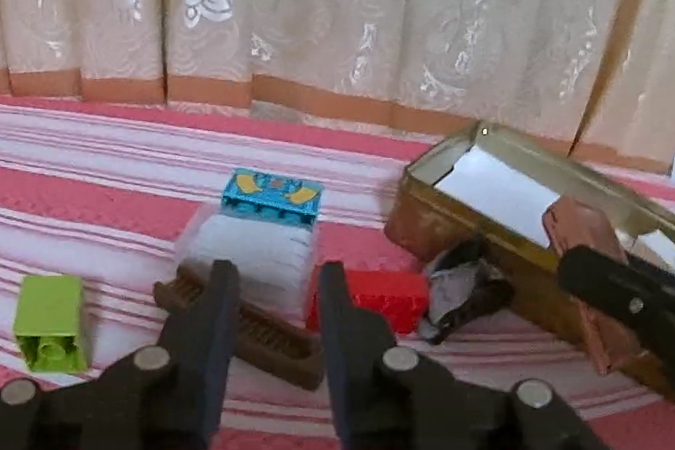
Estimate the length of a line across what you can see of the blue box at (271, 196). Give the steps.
Physical span ≈ 6.3 cm
Edges: (224, 188), (319, 206)
Span in pixels = √((319 − 224)² + (206 − 188)²) = 97 px
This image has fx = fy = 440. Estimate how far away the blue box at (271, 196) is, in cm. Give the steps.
Depth = focal length × physical span / span in pixels = 440 × 6.3 / 97 = 28.6 cm
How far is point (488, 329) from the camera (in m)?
0.242
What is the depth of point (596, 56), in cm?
42.7
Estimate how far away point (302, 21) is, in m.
0.437
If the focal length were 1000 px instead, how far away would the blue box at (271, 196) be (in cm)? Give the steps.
Depth = focal length × physical span / span in pixels = 1000 × 6.3 / 97 = 64.9 cm
